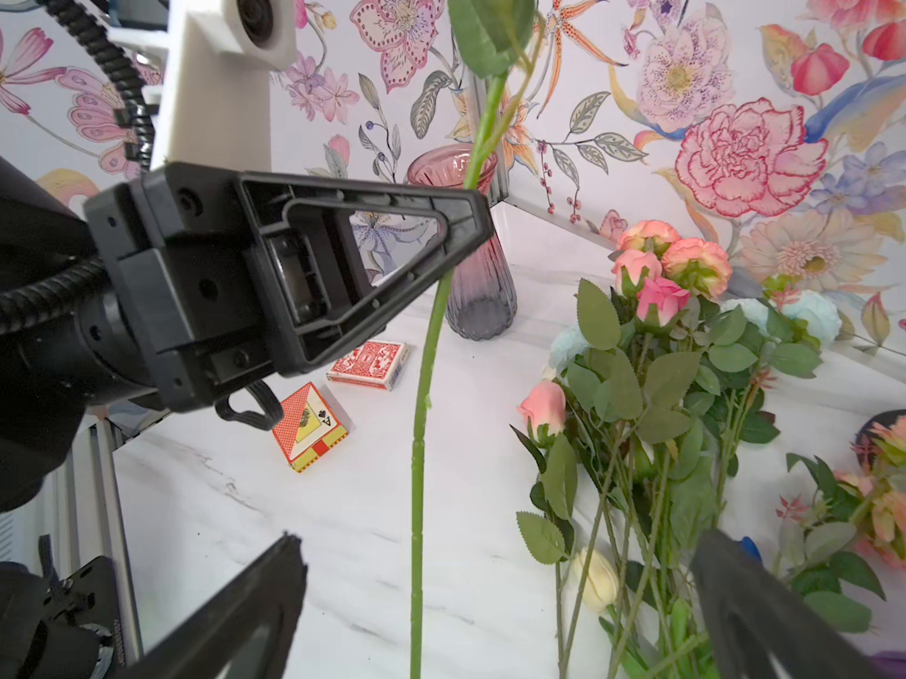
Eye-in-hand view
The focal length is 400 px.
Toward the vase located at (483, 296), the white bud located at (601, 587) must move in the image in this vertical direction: up.
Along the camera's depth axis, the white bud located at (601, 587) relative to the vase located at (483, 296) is closer.
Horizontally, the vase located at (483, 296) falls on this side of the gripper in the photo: left
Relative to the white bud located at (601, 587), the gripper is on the left.
